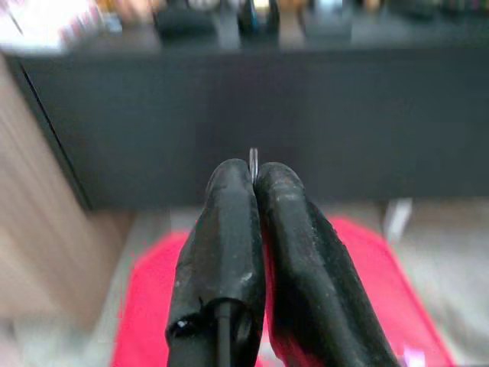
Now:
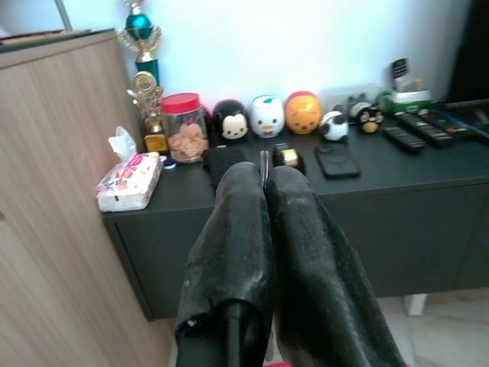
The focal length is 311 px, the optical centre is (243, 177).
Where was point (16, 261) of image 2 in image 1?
out of view
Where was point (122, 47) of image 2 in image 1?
out of view
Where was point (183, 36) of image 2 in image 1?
out of view
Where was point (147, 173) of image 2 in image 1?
[73, 13]
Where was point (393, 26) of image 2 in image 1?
out of view
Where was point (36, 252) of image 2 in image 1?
out of view
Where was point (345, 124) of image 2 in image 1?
out of view
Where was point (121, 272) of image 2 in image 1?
[44, 147]
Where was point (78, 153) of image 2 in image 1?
out of view
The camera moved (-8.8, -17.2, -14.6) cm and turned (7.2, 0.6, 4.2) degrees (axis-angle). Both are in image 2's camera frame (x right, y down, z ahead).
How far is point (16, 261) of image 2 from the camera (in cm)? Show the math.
In image 1: out of view, so can't triangulate
Depth ≈ 45.1 cm
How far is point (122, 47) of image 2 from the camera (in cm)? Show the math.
In image 1: out of view, so can't triangulate
Depth ≈ 85.7 cm
